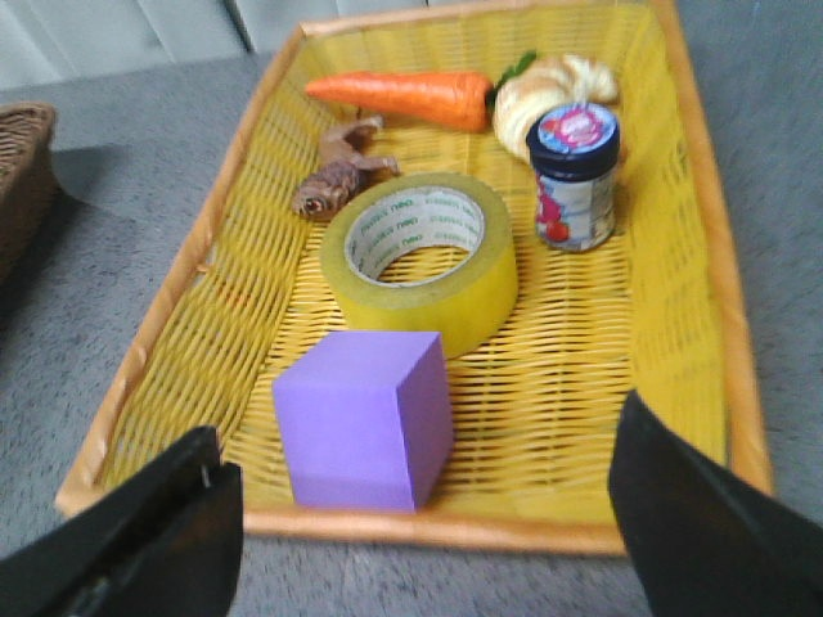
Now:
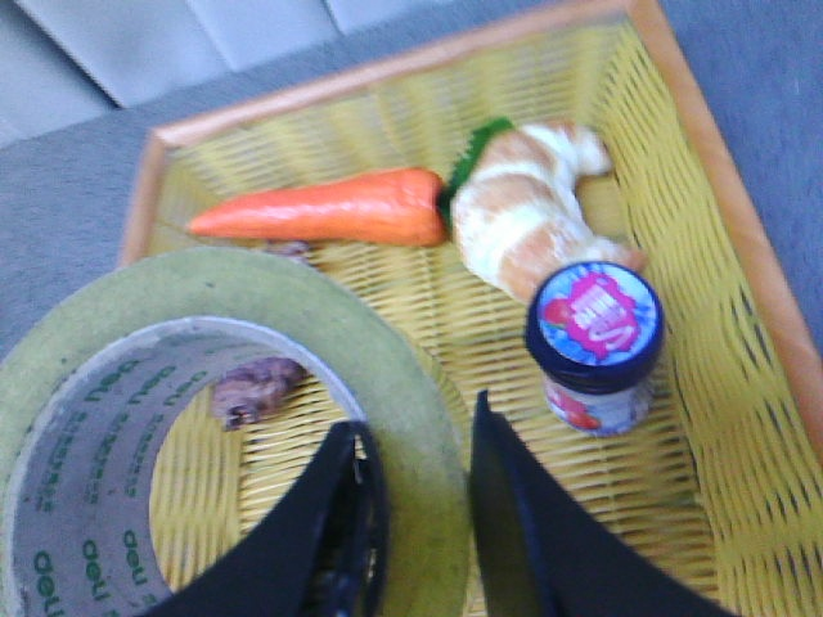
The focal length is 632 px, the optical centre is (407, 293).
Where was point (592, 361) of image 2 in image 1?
[566, 151]
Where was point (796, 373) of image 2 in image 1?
[700, 177]
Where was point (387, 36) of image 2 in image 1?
hidden
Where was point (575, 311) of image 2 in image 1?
[563, 125]
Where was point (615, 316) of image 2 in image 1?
[588, 129]
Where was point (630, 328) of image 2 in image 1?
[596, 135]
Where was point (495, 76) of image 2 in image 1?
[547, 26]
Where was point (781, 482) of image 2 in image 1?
[679, 252]
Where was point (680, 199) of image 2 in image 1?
[656, 103]
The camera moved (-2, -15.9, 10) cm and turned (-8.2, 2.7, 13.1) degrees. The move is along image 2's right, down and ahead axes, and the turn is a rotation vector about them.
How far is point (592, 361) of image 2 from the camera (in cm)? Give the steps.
Same point in image 1: (566, 151)
Lens distortion: small
With the camera's turn undone = (566, 151) rotated by (8.2, -2.7, -13.1) degrees = (494, 24)
Shift in y = 24 − 361 = -337 px
Pixels from centre = 24 − 293 = -269 px
Depth = (focal length × move down − pixels from centre × move ahead) / shift = (632 × (-15.9) − (-269) × 10) / (-337) = (-10048.8 − (-2690)) / (-337) = -7358.8 / (-337) = 21.8 cm
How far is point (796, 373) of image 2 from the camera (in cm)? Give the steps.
Same point in image 1: (700, 177)
Lens distortion: small
With the camera's turn undone = (700, 177) rotated by (8.2, -2.7, -13.1) degrees = (632, 22)
Shift in y = 22 − 373 = -351 px
Pixels from centre = 22 − 293 = -271 px
Depth = (focal length × move down − pixels from centre × move ahead) / shift = (632 × (-15.9) − (-271) × 10) / (-351) = (-10048.8 − (-2710)) / (-351) = -7338.8 / (-351) = 20.9 cm
